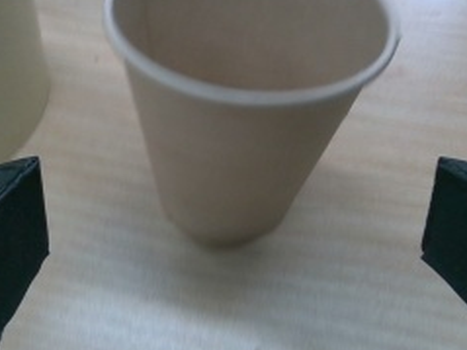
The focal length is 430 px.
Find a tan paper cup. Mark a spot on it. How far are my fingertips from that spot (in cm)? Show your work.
Where the fingertips would meet: pixel (231, 171), depth ≈ 11.2 cm
Tan paper cup: pixel (253, 32), depth ≈ 15.3 cm
Ahead = object depth − fingertip depth = 15.3 − 11.2 = 4.1 cm
Right of the fingertips ≈ 1.1 cm
Down from the fingertips ≈ -4.8 cm
Straight-line distance = √(ahead² + right² + down²) = √(4.1² + 1.1² + (-4.8)²) = 6.4 cm
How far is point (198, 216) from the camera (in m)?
0.14
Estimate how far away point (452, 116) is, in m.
0.20
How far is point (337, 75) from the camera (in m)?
0.14
